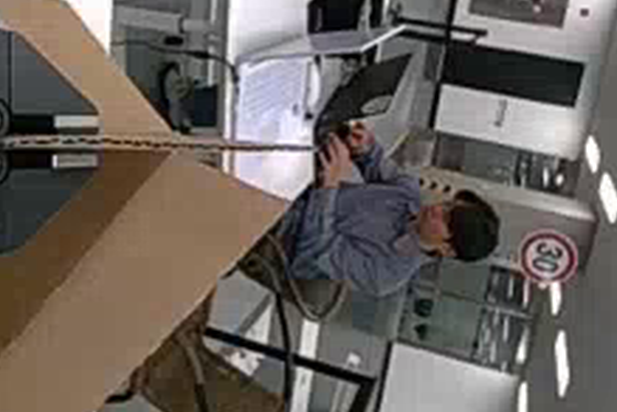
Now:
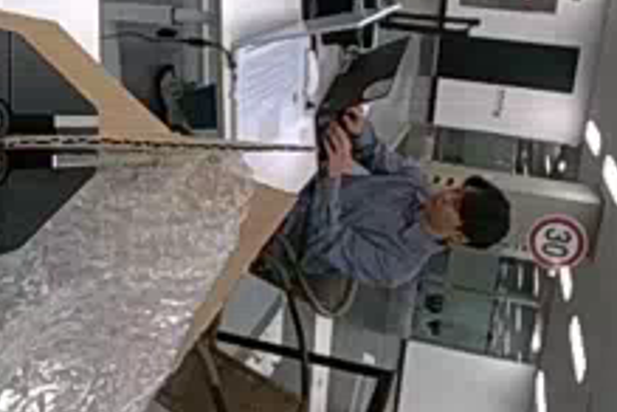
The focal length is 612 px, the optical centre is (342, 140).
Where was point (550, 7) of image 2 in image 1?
[558, 20]
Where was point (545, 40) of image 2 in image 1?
[550, 54]
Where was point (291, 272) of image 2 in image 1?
[281, 275]
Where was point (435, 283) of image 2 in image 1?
[425, 288]
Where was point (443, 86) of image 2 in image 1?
[446, 92]
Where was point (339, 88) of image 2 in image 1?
[339, 100]
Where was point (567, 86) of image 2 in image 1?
[570, 100]
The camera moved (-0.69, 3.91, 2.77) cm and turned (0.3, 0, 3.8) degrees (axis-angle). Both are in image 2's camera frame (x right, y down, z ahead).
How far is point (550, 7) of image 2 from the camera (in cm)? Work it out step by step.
Same point in image 1: (558, 20)
Lens distortion: small
Without the rotation = (558, 20) rotated by (-0.3, 0, -3.8) degrees = (549, 9)
Parallax in y = 9 − 7 = 2 px, too small to triangulate
Depth ≈ 920.0 cm
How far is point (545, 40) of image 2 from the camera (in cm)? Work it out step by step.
Same point in image 1: (550, 54)
Lens distortion: small
Without the rotation = (550, 54) rotated by (-0.3, 0, -3.8) degrees = (544, 44)
Parallax in y = 44 − 40 = 4 px, too small to triangulate
Depth ≈ 935.7 cm
